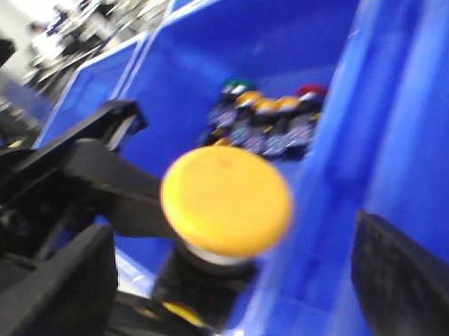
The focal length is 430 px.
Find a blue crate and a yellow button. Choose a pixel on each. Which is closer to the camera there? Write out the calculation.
Blue crate: pixel (99, 78), depth ≈ 98.8 cm
Yellow button: pixel (226, 201), depth ≈ 12.2 cm
Comparison: 12.2 < 98.8
Closer: yellow button
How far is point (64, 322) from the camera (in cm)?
8.5
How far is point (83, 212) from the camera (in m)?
0.195
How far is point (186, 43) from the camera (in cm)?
64.4
